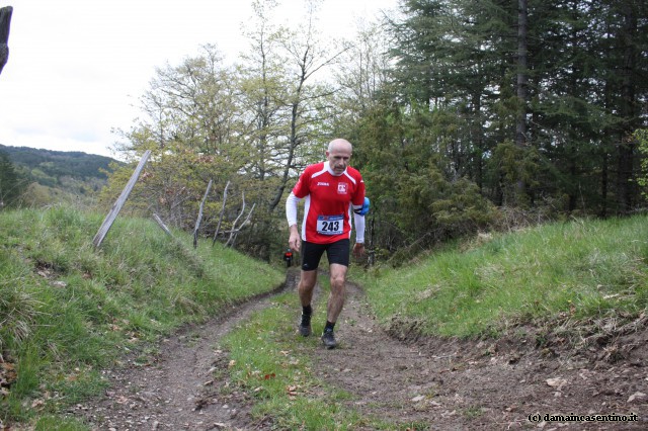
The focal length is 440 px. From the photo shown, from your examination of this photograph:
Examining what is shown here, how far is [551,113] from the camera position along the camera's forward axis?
1432cm

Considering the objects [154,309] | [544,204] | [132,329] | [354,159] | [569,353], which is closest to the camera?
[569,353]

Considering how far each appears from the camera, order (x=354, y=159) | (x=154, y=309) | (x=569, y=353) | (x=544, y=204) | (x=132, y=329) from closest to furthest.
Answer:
(x=569, y=353)
(x=132, y=329)
(x=154, y=309)
(x=544, y=204)
(x=354, y=159)

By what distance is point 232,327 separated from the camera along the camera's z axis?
752cm

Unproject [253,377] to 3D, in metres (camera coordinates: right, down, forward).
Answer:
(-0.67, 1.55, 4.16)

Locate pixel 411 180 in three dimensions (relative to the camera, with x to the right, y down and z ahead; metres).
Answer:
(2.62, -1.04, 13.05)

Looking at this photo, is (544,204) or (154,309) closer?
(154,309)

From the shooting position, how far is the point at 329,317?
5.87 m

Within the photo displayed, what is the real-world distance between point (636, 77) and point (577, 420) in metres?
19.3

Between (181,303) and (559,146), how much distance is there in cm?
1637

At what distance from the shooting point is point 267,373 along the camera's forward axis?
424 centimetres

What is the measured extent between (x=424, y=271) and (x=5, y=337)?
7.40 m

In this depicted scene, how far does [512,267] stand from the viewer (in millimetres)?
6195

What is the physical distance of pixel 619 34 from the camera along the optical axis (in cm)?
1711

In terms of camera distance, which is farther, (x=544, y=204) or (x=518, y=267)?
(x=544, y=204)

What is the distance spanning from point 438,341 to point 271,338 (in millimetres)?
2268

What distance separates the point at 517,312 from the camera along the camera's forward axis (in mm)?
4801

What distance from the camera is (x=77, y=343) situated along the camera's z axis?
4445mm

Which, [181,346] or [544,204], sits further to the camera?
[544,204]

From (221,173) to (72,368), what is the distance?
54.5ft

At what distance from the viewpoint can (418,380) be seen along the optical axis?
424 centimetres

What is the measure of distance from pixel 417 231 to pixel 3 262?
11.4m

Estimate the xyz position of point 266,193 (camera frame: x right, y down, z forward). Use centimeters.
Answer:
(-328, -125, 2506)
